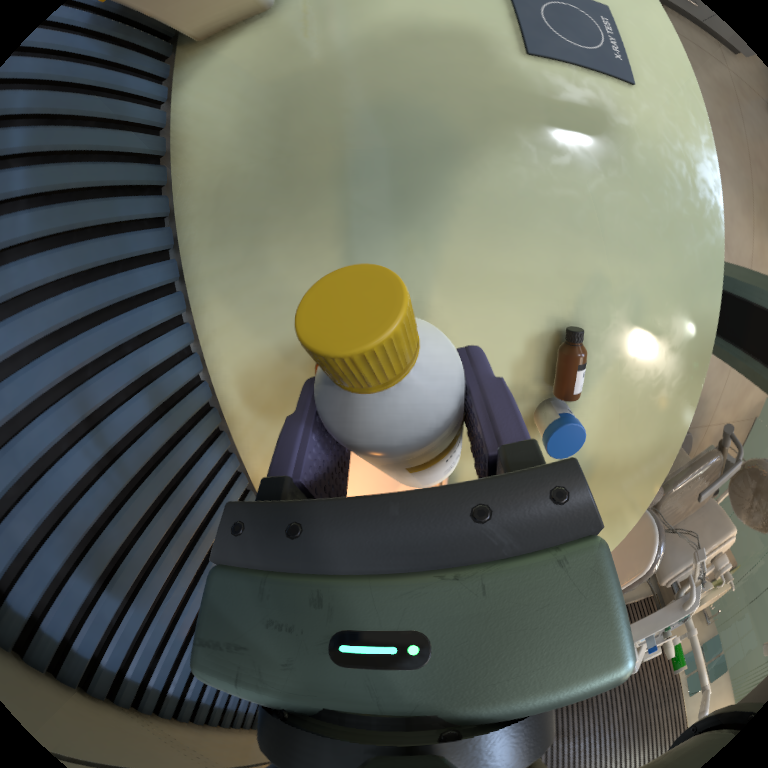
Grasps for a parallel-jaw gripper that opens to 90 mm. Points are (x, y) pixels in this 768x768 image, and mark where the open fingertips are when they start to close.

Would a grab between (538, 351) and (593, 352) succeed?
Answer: Yes

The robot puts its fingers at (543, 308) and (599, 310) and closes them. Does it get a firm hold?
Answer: No

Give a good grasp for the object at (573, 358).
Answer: [[534, 362], [595, 361]]

